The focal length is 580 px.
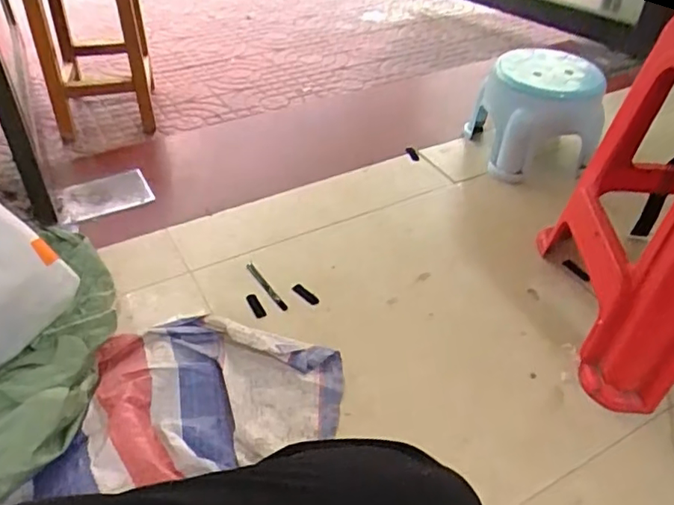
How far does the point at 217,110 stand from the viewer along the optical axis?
60.21 inches

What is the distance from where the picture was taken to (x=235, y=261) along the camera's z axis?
1.03m

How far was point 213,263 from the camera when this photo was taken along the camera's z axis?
3.381 feet

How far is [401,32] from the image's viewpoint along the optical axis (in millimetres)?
2099

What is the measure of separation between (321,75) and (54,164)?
85.0cm

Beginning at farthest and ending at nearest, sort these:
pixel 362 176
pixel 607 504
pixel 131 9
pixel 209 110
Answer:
pixel 209 110, pixel 362 176, pixel 131 9, pixel 607 504

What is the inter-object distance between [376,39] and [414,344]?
4.530 feet

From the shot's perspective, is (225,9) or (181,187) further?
(225,9)

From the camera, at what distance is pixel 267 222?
111.5 centimetres

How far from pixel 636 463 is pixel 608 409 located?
3.31 inches

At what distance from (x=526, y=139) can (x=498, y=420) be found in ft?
2.29

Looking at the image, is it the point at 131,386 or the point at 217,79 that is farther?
the point at 217,79

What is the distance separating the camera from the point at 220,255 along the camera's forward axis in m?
1.05

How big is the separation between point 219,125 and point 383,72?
658 millimetres

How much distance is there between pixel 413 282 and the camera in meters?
1.02

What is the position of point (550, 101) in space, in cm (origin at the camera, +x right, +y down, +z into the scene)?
(46.1, -32.5, 124.4)

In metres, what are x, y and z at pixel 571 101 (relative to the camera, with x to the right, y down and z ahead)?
(0.512, -0.331, 1.258)

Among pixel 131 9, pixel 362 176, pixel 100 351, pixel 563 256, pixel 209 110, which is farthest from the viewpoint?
pixel 209 110

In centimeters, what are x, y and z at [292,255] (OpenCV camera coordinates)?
(-8.1, 0.5, 105.5)

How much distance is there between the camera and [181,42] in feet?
5.61

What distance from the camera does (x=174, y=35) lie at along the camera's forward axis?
1742mm

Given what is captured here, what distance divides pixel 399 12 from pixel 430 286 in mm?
1862

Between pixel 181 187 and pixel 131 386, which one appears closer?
pixel 131 386
